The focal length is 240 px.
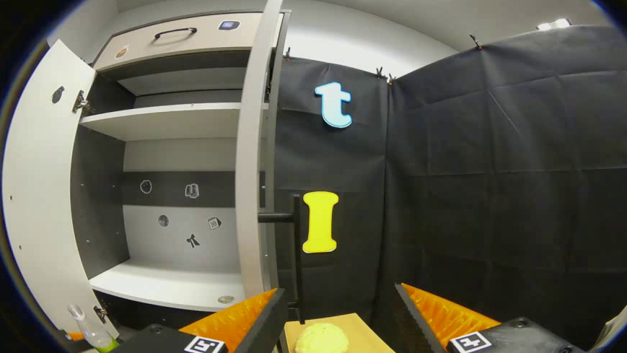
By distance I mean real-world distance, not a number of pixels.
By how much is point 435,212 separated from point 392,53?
4.648ft

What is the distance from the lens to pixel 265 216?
0.588 feet

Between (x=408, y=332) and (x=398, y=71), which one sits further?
(x=398, y=71)

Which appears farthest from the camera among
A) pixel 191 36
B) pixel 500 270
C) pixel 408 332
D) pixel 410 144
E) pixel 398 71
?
pixel 398 71

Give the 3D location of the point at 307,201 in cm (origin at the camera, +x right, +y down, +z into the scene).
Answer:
(-3.0, 13.0, 104.2)

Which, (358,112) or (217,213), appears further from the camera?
(358,112)

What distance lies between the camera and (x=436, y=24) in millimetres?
1713

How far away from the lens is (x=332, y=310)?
1033 millimetres

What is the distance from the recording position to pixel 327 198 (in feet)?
3.522

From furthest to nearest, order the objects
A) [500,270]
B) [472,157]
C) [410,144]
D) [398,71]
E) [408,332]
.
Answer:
[398,71], [410,144], [472,157], [500,270], [408,332]

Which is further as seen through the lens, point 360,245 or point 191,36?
point 360,245

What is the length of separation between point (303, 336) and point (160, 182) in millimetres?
704

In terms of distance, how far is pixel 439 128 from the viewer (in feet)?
2.845

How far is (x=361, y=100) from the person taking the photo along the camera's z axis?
3.883 feet

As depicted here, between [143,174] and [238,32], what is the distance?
54.7 centimetres

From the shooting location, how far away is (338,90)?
3.700ft

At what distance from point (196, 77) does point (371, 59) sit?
1.287m

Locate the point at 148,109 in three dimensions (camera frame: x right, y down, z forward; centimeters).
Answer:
(-34.0, -15.8, 36.7)

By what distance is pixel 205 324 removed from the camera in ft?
0.273

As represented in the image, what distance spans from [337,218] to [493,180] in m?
0.720

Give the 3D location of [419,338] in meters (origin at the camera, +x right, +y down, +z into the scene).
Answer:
(0.046, 0.083, 0.072)

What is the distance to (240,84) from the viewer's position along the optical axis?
0.640 metres

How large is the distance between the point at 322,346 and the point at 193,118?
0.765 meters
